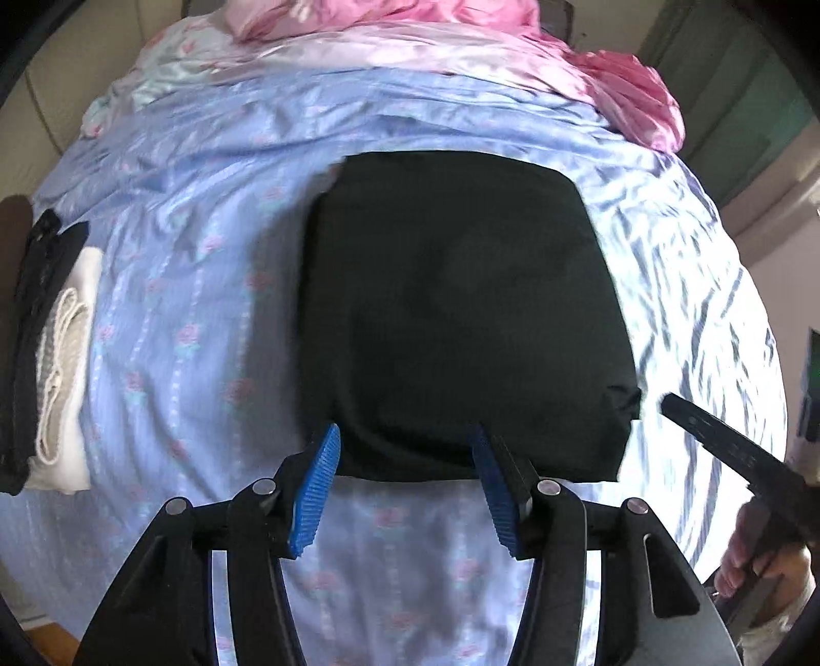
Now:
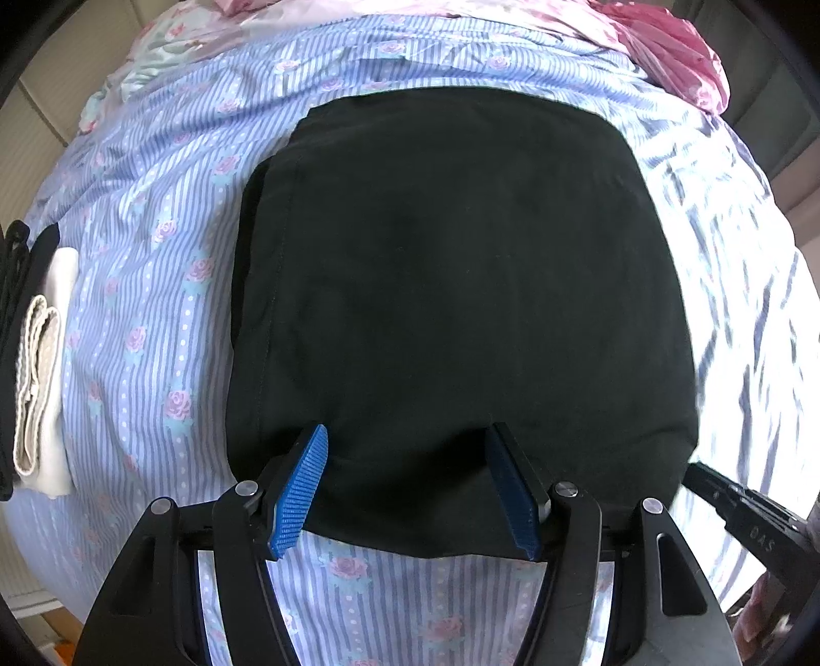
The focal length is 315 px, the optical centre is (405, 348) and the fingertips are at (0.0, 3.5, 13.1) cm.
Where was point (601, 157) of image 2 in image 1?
[561, 208]
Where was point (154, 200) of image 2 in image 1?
[198, 215]
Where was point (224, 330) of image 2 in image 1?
[287, 331]
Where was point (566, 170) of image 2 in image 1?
[536, 220]
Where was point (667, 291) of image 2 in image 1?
[610, 312]
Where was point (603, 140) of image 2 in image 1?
[563, 193]
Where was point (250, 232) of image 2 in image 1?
[310, 255]
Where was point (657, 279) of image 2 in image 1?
[603, 303]
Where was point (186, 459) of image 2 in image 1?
[242, 439]
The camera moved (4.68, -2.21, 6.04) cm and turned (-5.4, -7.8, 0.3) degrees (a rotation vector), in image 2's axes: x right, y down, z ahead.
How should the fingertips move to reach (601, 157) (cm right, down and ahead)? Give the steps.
Same point in image 1: (561, 208)
Lens distortion: too large to triangulate
Depth ~ 15.0 cm
Right of the camera ~ 13.0 cm
Down from the camera ~ -12.7 cm
Offset = (right, down, depth) - fingertips = (13.0, -12.7, 15.0) - (0.0, 3.5, 13.1) = (13.0, -16.2, 1.9) cm
Would closing now pinch that exact spot? no
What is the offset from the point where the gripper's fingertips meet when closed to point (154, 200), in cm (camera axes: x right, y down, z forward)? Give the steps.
Same point in image 1: (198, 215)
Lens distortion: too large to triangulate
Depth ~ 17.6 cm
Right of the camera ~ -20.8 cm
Down from the camera ~ -12.3 cm
Offset = (right, down, depth) - fingertips = (-20.8, -12.3, 17.6) - (0.0, 3.5, 13.1) = (-20.8, -15.8, 4.5) cm
Would closing now pinch that exact spot? no
